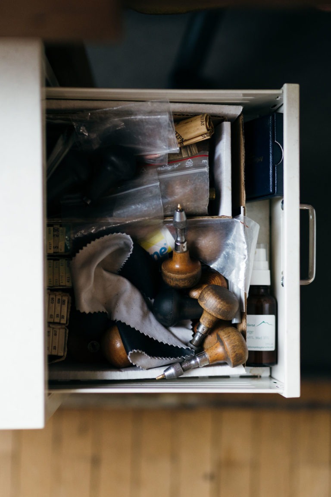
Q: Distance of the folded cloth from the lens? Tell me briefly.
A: It's roughly 55.3 cm from the lens.
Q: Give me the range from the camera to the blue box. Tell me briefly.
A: Roughly 54.4 cm from the viewpoint.
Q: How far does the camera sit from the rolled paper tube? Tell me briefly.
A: Around 53.4 cm.
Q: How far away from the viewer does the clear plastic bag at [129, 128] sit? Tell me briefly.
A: The depth is 53.2 cm.
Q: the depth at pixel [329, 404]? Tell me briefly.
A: Maybe 68.9 cm.
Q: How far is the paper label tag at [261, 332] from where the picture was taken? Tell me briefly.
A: Looks like 54.5 cm.
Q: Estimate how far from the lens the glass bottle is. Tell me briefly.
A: Looks like 55.4 cm.
